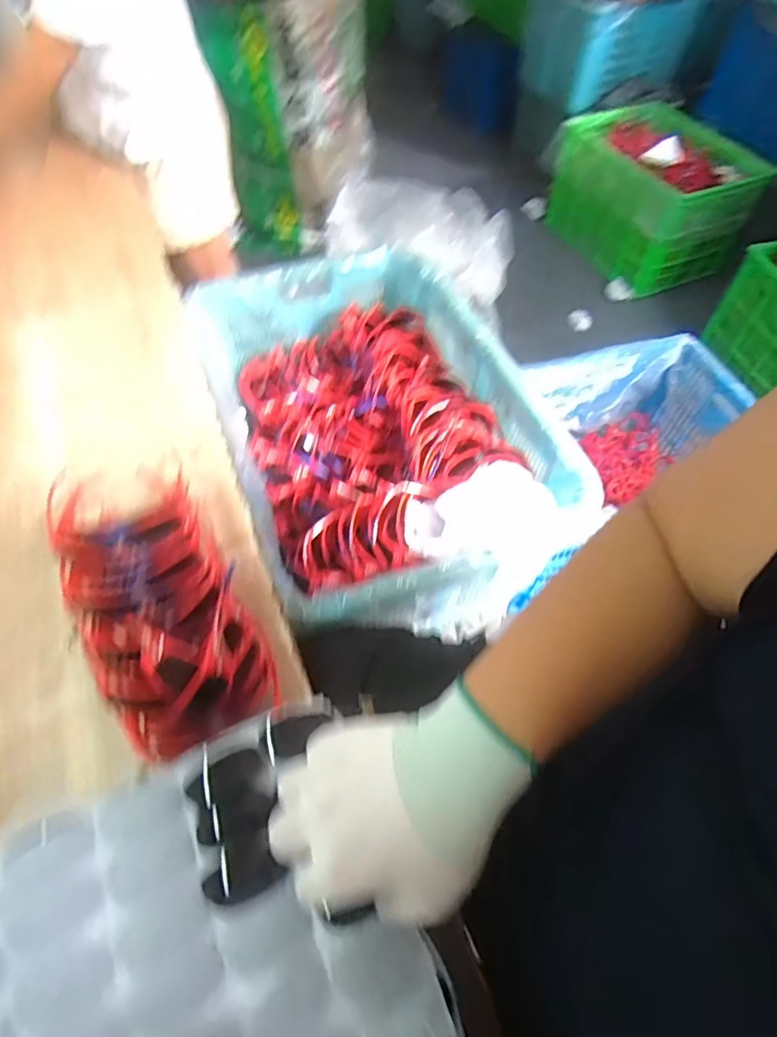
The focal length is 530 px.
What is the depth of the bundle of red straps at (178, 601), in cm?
50.2
